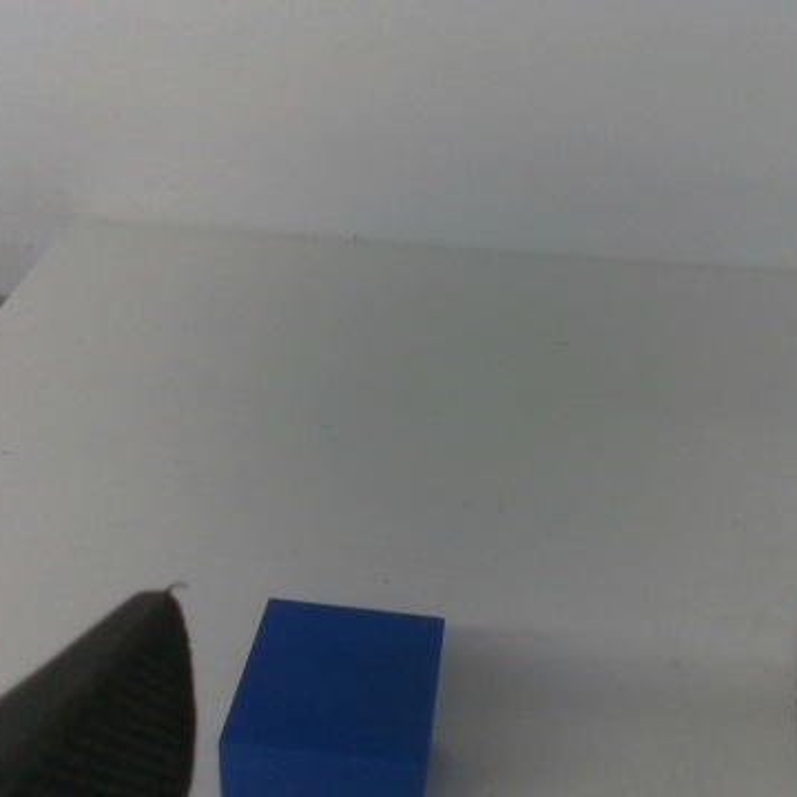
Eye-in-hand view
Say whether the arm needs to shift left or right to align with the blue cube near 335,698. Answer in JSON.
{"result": "left"}
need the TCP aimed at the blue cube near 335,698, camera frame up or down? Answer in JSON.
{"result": "down"}
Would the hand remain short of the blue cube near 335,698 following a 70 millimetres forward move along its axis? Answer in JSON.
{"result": true}
